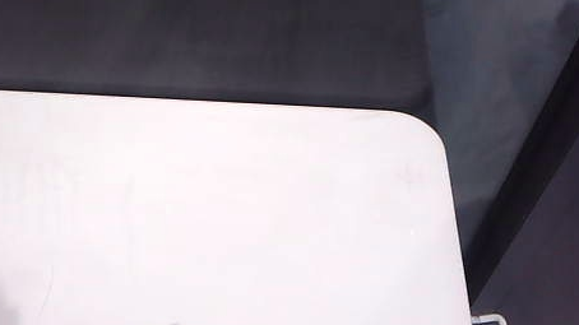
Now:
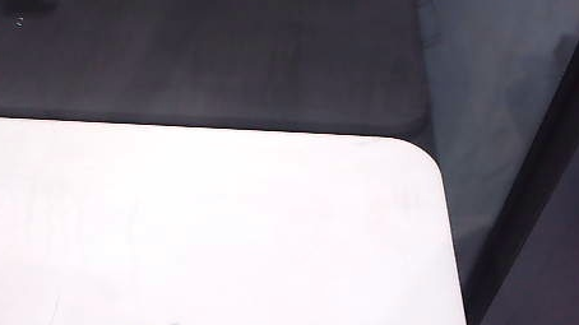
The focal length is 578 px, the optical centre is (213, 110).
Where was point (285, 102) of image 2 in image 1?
[283, 73]
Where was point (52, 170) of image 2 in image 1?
[46, 142]
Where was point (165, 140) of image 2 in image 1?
[160, 112]
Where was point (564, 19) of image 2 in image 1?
out of view
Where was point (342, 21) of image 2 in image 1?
out of view
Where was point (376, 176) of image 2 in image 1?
[376, 148]
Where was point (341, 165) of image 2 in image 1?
[340, 136]
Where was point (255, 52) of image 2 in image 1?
[253, 21]
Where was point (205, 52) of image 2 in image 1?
[202, 21]
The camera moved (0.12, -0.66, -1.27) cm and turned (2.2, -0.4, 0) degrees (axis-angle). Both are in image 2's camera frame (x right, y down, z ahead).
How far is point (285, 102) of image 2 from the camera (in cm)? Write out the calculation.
Match in image 1: (283, 73)
Lens distortion: small
Corrected for the turn = (283, 73) rotated by (-2.2, 0.4, 0) degrees = (287, 95)
Parallax in y = 95 - 102 = -7 px, too small to triangulate
Depth by eye ≈ 60.5 cm
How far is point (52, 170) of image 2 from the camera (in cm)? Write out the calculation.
Match in image 1: (46, 142)
Lens distortion: small
Corrected for the turn = (46, 142) rotated by (-2.2, 0.4, 0) degrees = (50, 164)
Parallax in y = 164 - 170 = -6 px, too small to triangulate
Depth by eye ≈ 61.5 cm
